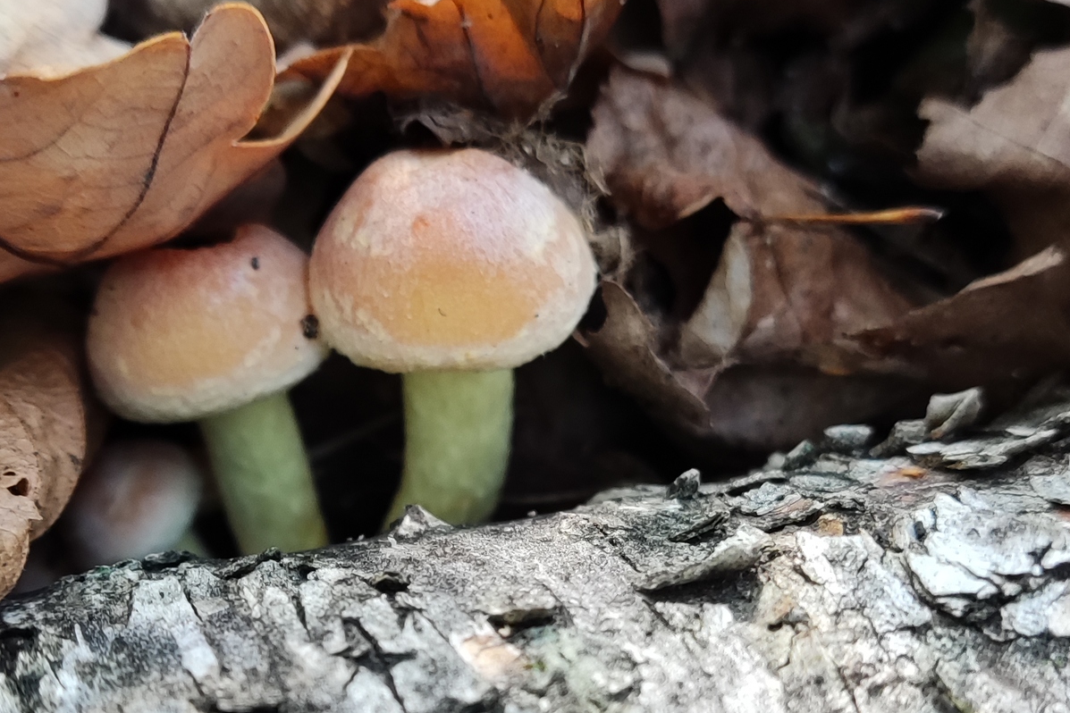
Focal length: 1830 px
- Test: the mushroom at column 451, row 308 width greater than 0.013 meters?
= Yes
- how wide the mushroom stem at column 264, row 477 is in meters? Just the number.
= 0.011
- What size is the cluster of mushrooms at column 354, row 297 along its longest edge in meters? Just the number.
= 0.059
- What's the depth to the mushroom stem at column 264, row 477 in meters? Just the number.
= 0.211
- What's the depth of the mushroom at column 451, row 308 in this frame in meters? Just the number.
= 0.184
